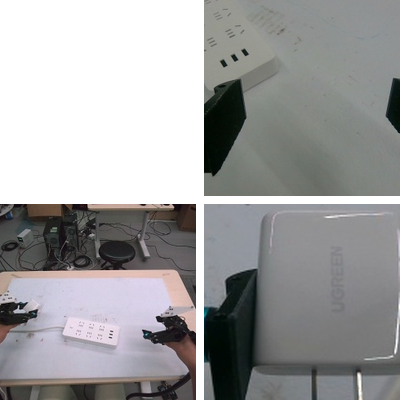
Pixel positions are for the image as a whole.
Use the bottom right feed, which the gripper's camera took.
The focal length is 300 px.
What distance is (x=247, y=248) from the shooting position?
0.858 ft

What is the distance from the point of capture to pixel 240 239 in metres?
0.269

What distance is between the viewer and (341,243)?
0.100 metres

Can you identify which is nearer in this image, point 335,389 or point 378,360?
point 378,360

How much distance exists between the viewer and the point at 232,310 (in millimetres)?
78

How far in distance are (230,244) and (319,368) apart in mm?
201

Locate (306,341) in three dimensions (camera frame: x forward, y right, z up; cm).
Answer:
(8.9, 0.1, -1.1)

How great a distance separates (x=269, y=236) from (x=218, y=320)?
4.0 cm

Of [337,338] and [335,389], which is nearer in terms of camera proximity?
[337,338]

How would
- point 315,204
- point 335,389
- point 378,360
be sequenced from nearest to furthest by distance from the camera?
point 378,360 → point 335,389 → point 315,204

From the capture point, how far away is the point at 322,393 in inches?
7.40

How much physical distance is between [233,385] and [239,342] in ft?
0.038

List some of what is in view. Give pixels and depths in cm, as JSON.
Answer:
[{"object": "charger", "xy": [330, 293], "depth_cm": 9.3}]

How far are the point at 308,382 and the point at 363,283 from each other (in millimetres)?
114

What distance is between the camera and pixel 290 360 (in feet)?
0.286

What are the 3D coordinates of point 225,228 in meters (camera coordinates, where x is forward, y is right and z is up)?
(0.278, -0.071, 0.069)

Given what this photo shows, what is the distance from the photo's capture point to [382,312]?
9.1cm

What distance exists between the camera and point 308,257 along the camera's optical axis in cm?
9.8
